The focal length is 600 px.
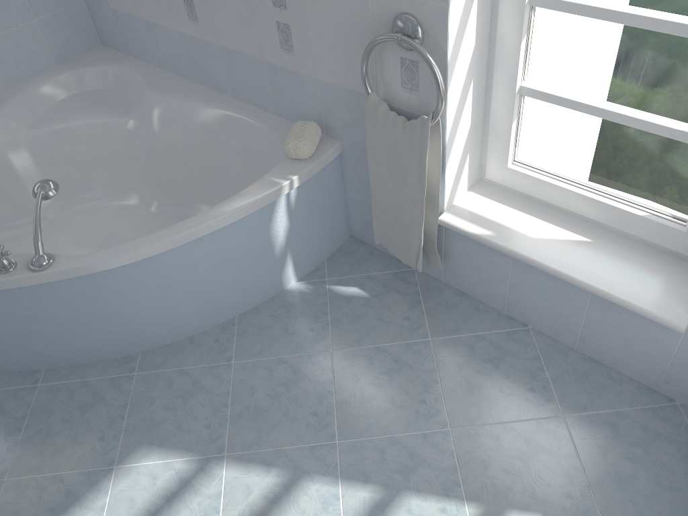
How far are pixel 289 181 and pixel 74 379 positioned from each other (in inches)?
39.0

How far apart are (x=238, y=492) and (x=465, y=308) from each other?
3.13 ft

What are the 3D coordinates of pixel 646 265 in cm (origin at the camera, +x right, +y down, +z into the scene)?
(85, 2, 168)

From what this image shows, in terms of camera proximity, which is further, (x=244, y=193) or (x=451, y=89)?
(x=244, y=193)

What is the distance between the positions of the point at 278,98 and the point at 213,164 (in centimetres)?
45

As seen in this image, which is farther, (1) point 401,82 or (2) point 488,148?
(2) point 488,148

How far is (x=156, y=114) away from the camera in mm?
2458

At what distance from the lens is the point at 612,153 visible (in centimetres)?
164

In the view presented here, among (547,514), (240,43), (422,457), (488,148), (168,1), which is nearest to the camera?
(547,514)

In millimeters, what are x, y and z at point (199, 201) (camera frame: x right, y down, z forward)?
(-617, -242, 2538)

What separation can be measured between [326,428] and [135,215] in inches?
53.8

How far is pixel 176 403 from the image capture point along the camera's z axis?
191 centimetres

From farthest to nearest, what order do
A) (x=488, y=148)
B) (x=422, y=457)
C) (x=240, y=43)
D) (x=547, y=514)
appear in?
(x=240, y=43), (x=488, y=148), (x=422, y=457), (x=547, y=514)

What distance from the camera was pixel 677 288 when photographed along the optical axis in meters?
1.61

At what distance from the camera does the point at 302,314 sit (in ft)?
6.96

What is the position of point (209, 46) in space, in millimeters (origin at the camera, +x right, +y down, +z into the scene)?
(-513, -809, 2280)

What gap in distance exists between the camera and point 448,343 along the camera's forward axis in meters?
1.97

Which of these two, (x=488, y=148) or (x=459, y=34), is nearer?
(x=459, y=34)

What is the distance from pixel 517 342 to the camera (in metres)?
1.94

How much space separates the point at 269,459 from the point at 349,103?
1130 millimetres

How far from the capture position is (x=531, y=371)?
6.10ft

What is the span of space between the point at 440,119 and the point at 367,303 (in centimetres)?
73

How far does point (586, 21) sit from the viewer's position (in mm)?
1474
